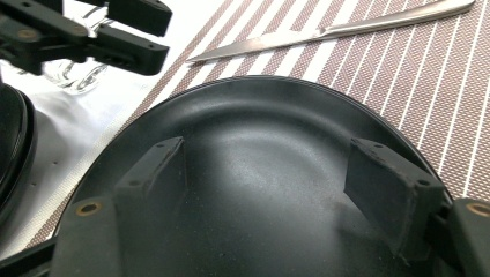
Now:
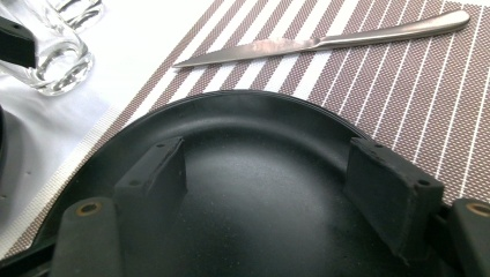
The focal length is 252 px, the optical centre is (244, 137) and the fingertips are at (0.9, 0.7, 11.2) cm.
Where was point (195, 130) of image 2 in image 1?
[208, 115]
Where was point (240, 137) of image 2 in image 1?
[252, 120]
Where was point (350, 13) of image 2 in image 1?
[355, 4]
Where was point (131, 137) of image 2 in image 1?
[148, 124]
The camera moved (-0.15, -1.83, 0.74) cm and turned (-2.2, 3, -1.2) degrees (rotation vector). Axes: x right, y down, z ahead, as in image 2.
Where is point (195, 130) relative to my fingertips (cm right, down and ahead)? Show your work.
Same point in image 1: (208, 115)
Lens distortion: small
With the camera's turn undone = (208, 115) rotated by (2.2, -3, 1.2) degrees = (195, 104)
Parallax in y = 104 - 130 = -26 px
Pixels from centre = 104 - 137 = -33 px
Depth = (focal length * move down - pixels from centre * move ahead) / parallax = (252 * (-1.83) - (-33) * 0.74) / (-26) = (-461.16 - (-24.42)) / (-26) = -436.74 / (-26) = 16.8 cm
Right of the camera = (x - centre x) * depth / focal length = (195 - 244) * 16.8 / 252 = -3.3 cm
Down from the camera = (y - centre y) * depth / focal length = (130 - 137) * 16.8 / 252 = -0.5 cm
From the fingertips = (right, down, depth) - fingertips = (-3.3, -0.5, 16.8) - (0.9, 0.7, 11.2) = (-4.2, -1.2, 5.6) cm
If I closed now, would that point be between the fingertips? no
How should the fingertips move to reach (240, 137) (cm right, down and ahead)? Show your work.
Same point in image 1: (252, 120)
Lens distortion: small
With the camera's turn undone = (252, 120) rotated by (2.2, -3, 1.2) degrees = (239, 110)
Parallax in y = 110 - 137 = -27 px
Pixels from centre = 110 - 137 = -27 px
Depth = (focal length * move down - pixels from centre * move ahead) / parallax = (252 * (-1.83) - (-27) * 0.74) / (-27) = (-461.16 - (-19.98)) / (-27) = -441.18 / (-27) = 16.3 cm
Right of the camera = (x - centre x) * depth / focal length = (240 - 244) * 16.3 / 252 = -0.3 cm
Down from the camera = (y - centre y) * depth / focal length = (137 - 137) * 16.3 / 252 = 0.0 cm
From the fingertips = (right, down, depth) - fingertips = (-0.3, 0.0, 16.3) - (0.9, 0.7, 11.2) = (-1.2, -0.7, 5.1) cm
If I closed now, would that point be between the fingertips? no
